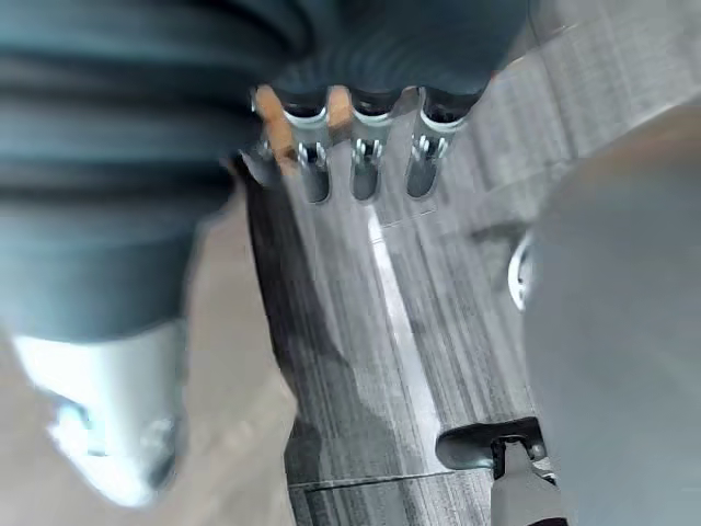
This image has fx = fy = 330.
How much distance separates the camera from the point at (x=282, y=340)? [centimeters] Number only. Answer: 71.3
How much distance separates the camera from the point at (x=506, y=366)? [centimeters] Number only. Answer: 57.3
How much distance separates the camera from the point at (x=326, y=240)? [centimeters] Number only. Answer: 68.4
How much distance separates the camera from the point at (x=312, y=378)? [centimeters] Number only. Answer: 68.6
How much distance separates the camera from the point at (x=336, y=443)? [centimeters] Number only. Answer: 66.6
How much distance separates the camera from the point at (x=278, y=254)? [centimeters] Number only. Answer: 71.9
